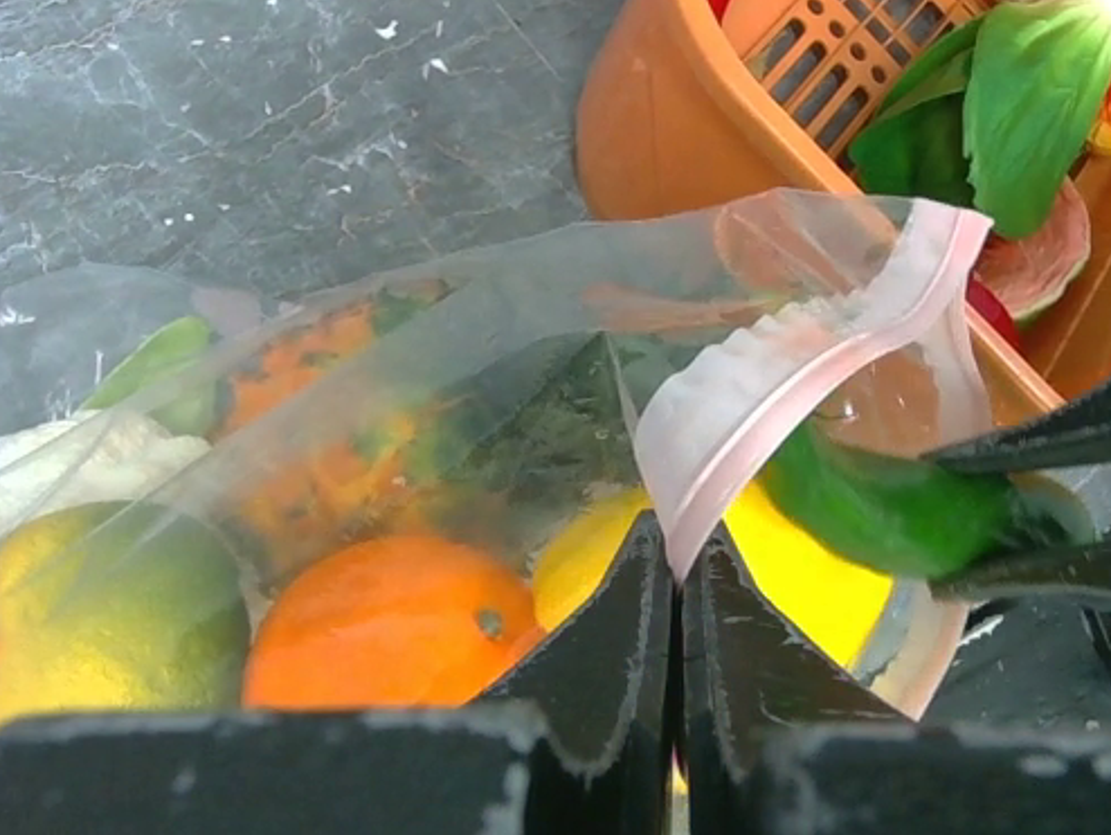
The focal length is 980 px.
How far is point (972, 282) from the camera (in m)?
0.43
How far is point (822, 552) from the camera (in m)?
0.22
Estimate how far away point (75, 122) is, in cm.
36.1
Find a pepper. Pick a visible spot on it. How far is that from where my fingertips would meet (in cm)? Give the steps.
Where the fingertips would meet: pixel (679, 532), depth: about 14.9 cm
Pepper: pixel (911, 518), depth: about 22.0 cm
Ahead = object depth - fingertip depth = 22.0 - 14.9 = 7.1 cm
Right of the fingertips: about 5.2 cm
Down from the fingertips: about 0.6 cm
Straight-line distance = sqrt(ahead^2 + right^2 + down^2) = sqrt(7.1^2 + 5.2^2 + 0.6^2) = 8.8 cm
